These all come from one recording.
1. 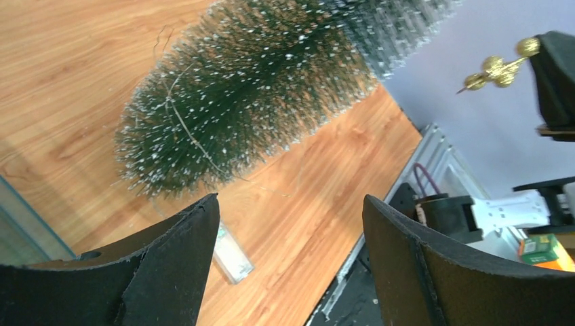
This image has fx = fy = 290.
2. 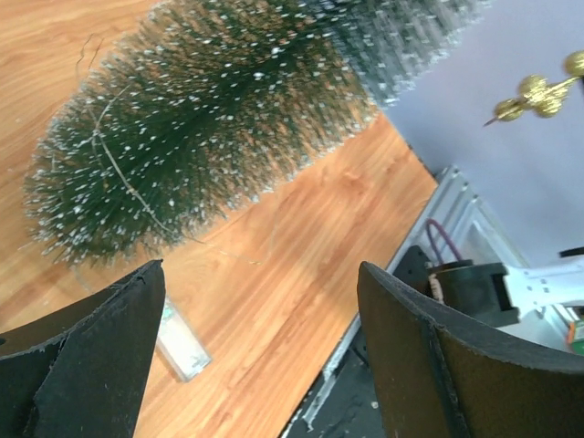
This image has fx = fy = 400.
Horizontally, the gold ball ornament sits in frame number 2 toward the right.
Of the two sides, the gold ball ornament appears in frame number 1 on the right.
